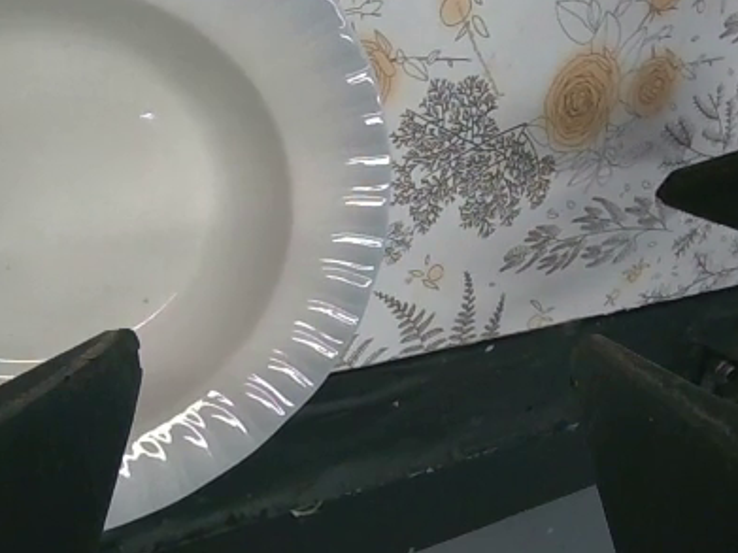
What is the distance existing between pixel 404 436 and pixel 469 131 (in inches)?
5.56

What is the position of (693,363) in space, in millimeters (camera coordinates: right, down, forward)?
(194, 52, 445)

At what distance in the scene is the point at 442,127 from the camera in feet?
0.871

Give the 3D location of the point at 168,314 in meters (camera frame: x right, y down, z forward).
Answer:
(-0.064, 0.012, 0.235)

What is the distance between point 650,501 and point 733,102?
0.293 m

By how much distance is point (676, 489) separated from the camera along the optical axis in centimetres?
10.3

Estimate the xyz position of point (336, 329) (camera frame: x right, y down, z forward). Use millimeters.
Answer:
(-10, 16, 232)

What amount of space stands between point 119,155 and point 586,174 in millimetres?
196

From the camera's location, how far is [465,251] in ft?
0.984

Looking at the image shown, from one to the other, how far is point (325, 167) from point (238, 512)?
162mm

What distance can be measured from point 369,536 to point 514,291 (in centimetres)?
13.5

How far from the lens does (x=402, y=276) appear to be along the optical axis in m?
0.288

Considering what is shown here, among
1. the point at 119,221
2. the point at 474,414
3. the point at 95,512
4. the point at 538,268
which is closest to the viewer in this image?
the point at 95,512

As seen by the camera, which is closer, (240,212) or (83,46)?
(83,46)

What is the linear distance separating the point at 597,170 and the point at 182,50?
19.7 centimetres

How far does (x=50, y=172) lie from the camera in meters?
0.202

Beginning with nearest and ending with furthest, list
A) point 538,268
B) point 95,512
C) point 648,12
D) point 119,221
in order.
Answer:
point 95,512, point 119,221, point 648,12, point 538,268

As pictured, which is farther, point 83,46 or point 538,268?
point 538,268

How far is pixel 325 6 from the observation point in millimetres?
183

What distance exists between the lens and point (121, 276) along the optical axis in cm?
22.7

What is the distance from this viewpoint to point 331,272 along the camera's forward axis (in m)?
0.224

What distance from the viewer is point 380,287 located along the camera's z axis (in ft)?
0.933
